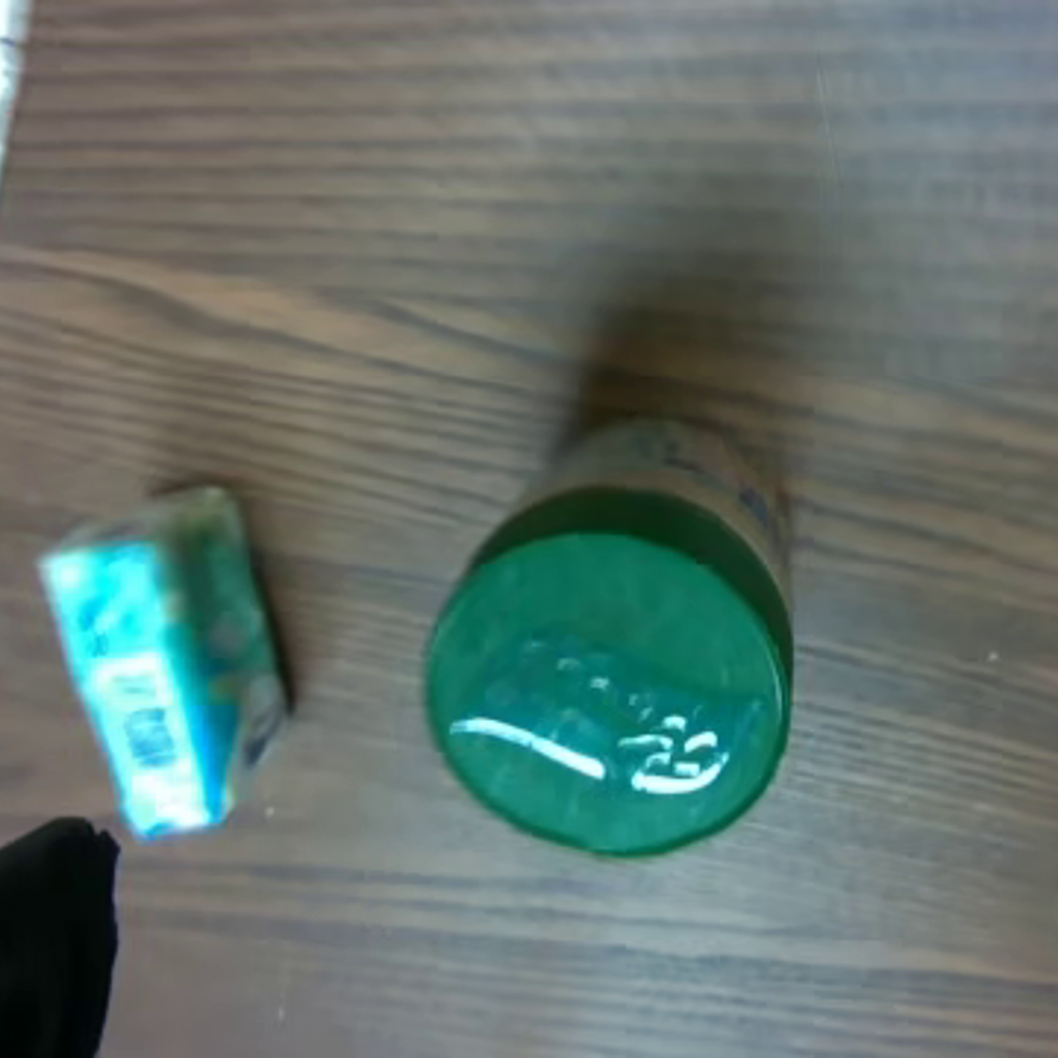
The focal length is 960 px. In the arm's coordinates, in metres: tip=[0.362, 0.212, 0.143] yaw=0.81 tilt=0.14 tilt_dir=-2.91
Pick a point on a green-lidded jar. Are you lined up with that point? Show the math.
Green-lidded jar: at (609, 645)
Going straight down, the gripper lands at: (668, 602)
Error right in the image ≈ -0.009 m
Error up in the image ≈ -0.009 m
Image right, in the arm's axes = (cos(yaw), sin(yaw)) = (cos(0.81), sin(0.81)) = (0.689, 0.724)
Image up, in the arm's axes = (-sin(yaw), cos(yaw)) = (-0.724, 0.689)
Move = error right × image right + error up × image up = -0.009 × (0.689, 0.724) + (-0.009) × (-0.724, 0.689) = (0.000, -0.013) m
Target = tip + move = (0.362, 0.212) + (0.000, -0.013) = (0.362, 0.199) m
Distance to move = √(0.000² + (-0.013)²) = 0.013 m
Lined up (within 0.02 m)? 0.013 < 0.02, so yes
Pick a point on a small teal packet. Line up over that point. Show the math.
Small teal packet: at (151, 589)
Going straight down, the gripper lands at: (668, 602)
Error right in the image ≈ -0.121 m
Error up in the image ≈ -0.024 m
Image right, in the arm's axes = (cos(yaw), sin(yaw)) = (cos(0.81), sin(0.81)) = (0.689, 0.724)
Image up, in the arm's axes = (-sin(yaw), cos(yaw)) = (-0.724, 0.689)
Move = error right × image right + error up × image up = -0.121 × (0.689, 0.724) + (-0.024) × (-0.724, 0.689) = (-0.066, -0.104) m
Target = tip + move = (0.362, 0.212) + (-0.066, -0.104) = (0.296, 0.108) m
Distance to move = √((-0.066)² + (-0.104)²) = 0.123 m
Lined up before moving (within 0.02 m)? 0.123 ≥ 0.02, so no
